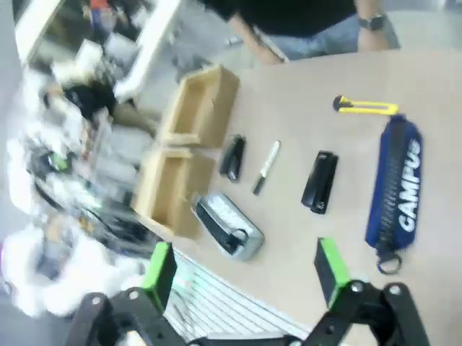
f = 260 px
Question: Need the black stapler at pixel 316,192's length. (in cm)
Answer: 11.7 cm.

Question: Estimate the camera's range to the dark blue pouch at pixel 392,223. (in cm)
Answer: 31.2 cm.

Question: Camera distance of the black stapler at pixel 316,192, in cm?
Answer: 46.3 cm.

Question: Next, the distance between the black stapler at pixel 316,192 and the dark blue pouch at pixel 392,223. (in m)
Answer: 0.170 m.

